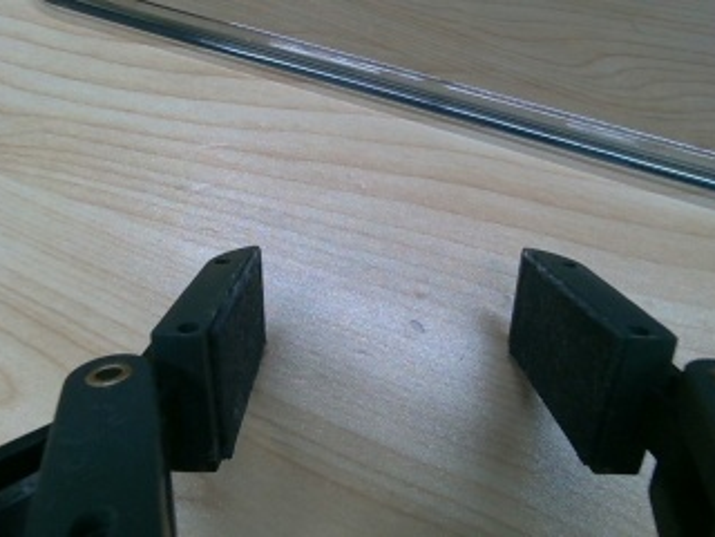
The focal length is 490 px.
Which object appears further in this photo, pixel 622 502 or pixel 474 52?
pixel 474 52

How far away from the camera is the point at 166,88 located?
0.14 meters

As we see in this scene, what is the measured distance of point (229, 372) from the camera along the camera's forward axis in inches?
2.55

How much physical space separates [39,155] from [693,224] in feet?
0.57

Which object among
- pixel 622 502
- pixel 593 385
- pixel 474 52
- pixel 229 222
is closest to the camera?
pixel 593 385

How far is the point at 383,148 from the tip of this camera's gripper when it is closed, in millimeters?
46

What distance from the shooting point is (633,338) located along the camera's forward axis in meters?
0.06

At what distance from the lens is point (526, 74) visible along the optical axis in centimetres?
14.7

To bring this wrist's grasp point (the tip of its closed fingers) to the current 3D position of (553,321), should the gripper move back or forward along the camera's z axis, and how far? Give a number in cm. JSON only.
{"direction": "back", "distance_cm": 3.2}

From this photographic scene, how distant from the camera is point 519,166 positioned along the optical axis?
13.1 centimetres

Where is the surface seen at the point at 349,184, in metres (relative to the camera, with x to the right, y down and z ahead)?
(-0.002, -0.022, 0.127)

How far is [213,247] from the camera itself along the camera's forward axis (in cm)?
11.8

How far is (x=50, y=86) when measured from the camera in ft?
0.47

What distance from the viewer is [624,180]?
129mm

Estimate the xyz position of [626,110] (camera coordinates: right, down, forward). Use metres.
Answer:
(0.077, -0.045, 0.140)

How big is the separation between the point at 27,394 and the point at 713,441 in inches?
4.62

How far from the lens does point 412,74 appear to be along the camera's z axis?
0.481 ft

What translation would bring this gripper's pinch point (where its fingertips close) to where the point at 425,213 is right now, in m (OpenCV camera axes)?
(0.010, -0.022, 0.011)

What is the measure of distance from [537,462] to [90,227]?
11.6 centimetres

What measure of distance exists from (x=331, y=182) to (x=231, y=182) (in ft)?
0.09

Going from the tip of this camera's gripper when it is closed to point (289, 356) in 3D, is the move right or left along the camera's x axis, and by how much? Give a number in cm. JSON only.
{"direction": "left", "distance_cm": 2.2}

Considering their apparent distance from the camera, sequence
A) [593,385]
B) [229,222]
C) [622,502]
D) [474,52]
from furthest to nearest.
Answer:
1. [474,52]
2. [229,222]
3. [622,502]
4. [593,385]

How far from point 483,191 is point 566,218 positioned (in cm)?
2.2

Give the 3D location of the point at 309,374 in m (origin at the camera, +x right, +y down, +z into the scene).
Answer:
(-0.010, 0.023, 0.103)

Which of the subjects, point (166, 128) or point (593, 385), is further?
point (166, 128)

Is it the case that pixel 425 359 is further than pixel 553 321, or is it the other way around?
pixel 425 359

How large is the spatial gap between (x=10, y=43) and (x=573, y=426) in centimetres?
19.2
